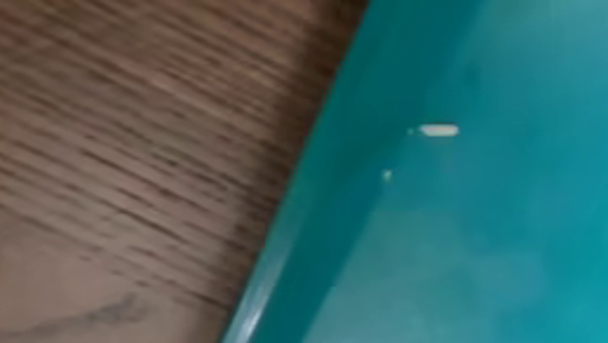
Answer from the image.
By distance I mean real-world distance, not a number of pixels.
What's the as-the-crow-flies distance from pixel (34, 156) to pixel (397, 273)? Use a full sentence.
The direct distance between pixel (34, 156) and pixel (397, 273) works out to 2.6 inches.
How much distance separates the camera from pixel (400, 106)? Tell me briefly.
The distance between the lens and pixel (400, 106) is 4.9 inches.
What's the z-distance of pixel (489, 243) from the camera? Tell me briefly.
The camera is separated from pixel (489, 243) by 5.2 inches.
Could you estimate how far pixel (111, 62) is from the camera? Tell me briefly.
The camera is separated from pixel (111, 62) by 5.1 inches.
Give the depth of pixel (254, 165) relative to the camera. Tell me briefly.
The camera's distance to pixel (254, 165) comes out to 5.3 inches.
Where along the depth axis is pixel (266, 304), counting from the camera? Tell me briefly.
The camera depth at pixel (266, 304) is 5.5 inches.
